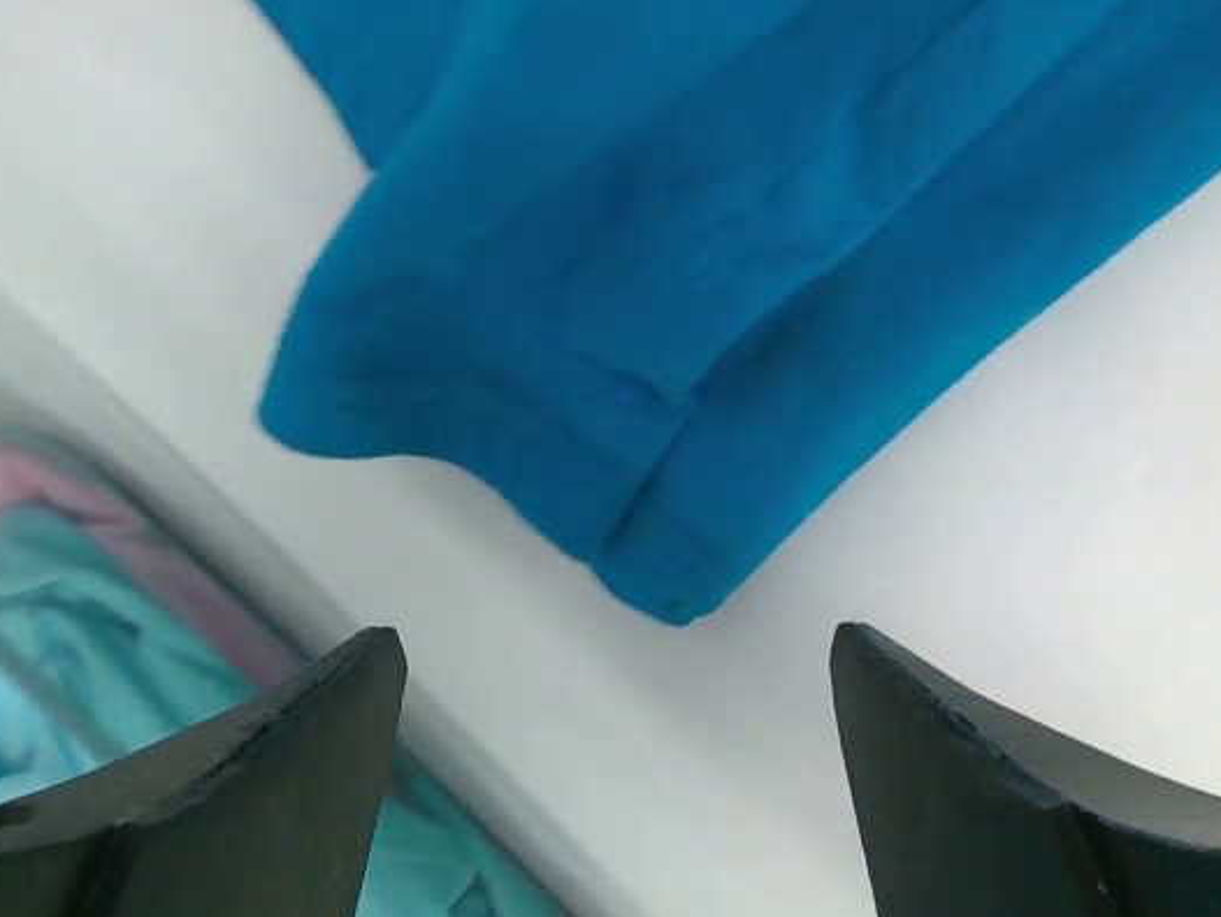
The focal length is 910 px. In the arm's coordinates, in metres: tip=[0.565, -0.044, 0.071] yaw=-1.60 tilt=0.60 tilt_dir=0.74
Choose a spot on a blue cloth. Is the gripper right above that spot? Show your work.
Blue cloth: pixel (685, 233)
Going straight down, the gripper lands at: (695, 555)
Error right in the image ≈ -0.005 m
Error up in the image ≈ 0.061 m
Image right, in the arm's axes = (cos(yaw), sin(yaw)) = (cos(-1.60), sin(-1.60)) = (-0.029, -1.000)
Image up, in the arm's axes = (-sin(yaw), cos(yaw)) = (1.000, -0.029)
Move = error right × image right + error up × image up = -0.005 × (-0.029, -1.000) + 0.061 × (1.000, -0.029) = (0.061, 0.003) m
Target = tip + move = (0.565, -0.044) + (0.061, 0.003) = (0.626, -0.041) m
Length of the move = √(0.061² + 0.003²) = 0.061 m
Lined up (within 0.02 m)? 0.061 ≥ 0.02, so no
